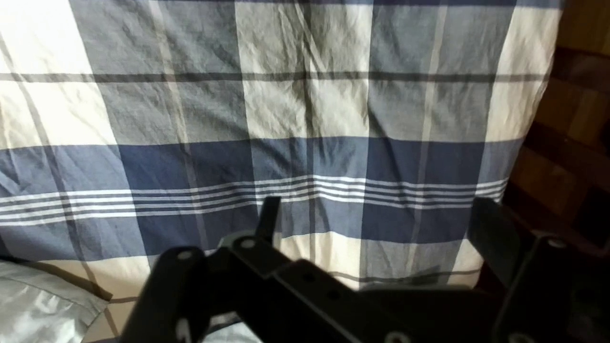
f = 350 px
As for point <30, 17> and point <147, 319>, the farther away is point <30, 17>.
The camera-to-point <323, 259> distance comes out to 21.6 inches.
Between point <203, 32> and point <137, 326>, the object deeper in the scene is point <203, 32>.
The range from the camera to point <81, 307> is 17.4 inches.
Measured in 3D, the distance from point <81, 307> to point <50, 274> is 2.4 inches.
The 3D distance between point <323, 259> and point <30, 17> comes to 18.2 inches.
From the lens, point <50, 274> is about 17.8 inches away.
